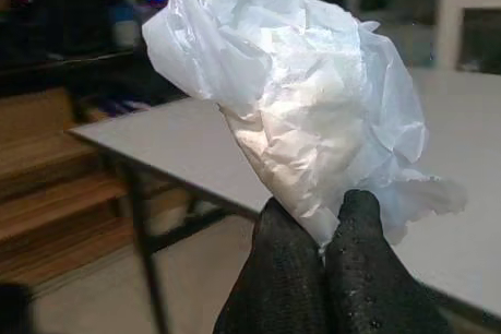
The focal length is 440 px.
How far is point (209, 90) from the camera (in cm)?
9.2
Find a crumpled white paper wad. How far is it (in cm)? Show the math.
Location: (290, 95)
Opposite edges: (247, 158), (379, 34)
Span in the image = sqrt((379 - 247)^2 + (158 - 34)^2) = 181 px
True span: about 4.0 cm
Depth = focal length * true span / span in the image = 440 * 4.0 / 181 = 9.7 cm
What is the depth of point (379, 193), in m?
0.098
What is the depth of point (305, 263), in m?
0.071
